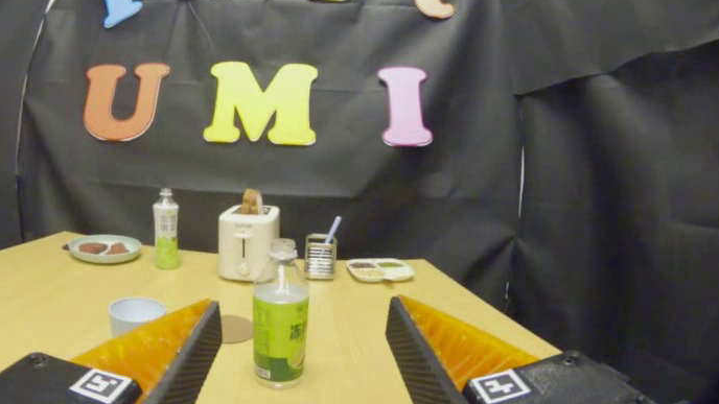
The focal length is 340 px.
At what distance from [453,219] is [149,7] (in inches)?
54.29

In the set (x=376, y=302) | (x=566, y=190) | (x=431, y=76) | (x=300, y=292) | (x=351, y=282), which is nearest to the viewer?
(x=300, y=292)

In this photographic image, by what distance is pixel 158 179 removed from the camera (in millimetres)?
896

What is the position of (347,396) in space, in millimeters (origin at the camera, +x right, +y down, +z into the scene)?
(-3, 263, 331)

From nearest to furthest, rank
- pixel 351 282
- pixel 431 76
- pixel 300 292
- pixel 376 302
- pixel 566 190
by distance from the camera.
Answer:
pixel 300 292 → pixel 376 302 → pixel 351 282 → pixel 566 190 → pixel 431 76

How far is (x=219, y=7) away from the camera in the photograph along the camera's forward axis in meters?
0.896

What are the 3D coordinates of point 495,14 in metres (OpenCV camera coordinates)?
(0.580, -0.819, 1.050)

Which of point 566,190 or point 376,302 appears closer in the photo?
point 376,302

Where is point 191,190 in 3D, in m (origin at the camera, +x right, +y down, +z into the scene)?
(-0.500, -0.032, 0.923)

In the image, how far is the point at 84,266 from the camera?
22.30 inches

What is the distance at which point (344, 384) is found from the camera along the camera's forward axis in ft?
1.169

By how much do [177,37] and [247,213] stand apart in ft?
2.476

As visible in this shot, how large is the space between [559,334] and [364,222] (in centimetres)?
79.8

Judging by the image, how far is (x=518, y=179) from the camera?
1088 mm

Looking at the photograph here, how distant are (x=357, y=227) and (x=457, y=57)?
747 mm

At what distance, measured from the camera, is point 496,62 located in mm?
1063

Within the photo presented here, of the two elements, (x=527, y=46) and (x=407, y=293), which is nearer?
(x=407, y=293)

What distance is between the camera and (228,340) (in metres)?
0.427

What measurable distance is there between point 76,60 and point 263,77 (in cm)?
73.9

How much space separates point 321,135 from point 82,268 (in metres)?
0.796

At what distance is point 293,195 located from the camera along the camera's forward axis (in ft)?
3.252

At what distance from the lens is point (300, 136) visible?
0.993 meters
